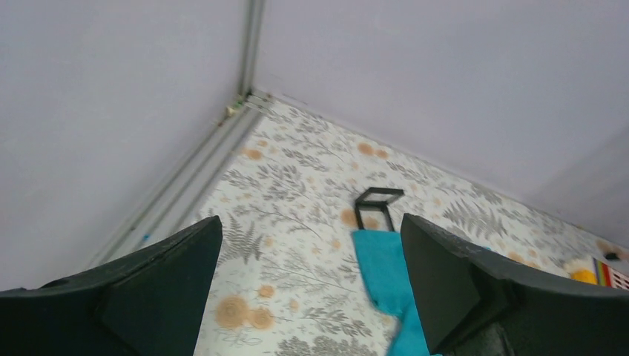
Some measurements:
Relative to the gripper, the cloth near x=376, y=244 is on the right.
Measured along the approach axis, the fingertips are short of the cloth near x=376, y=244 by 19.5 centimetres.
